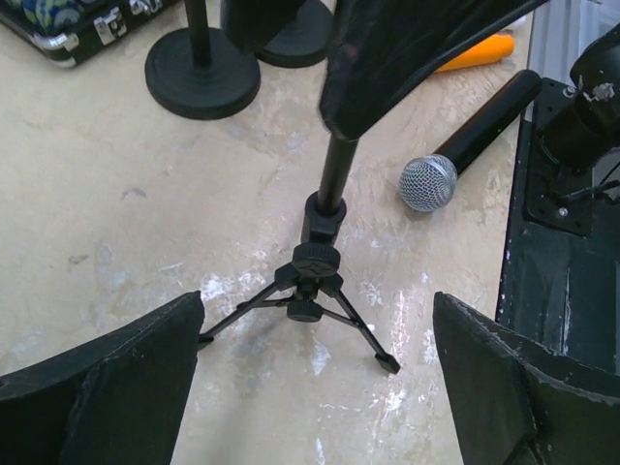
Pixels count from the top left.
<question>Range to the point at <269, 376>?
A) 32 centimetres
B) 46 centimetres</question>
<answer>A) 32 centimetres</answer>
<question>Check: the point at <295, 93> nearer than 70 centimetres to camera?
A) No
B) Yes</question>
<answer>B) Yes</answer>
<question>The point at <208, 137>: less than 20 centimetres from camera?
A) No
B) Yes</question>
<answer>A) No</answer>
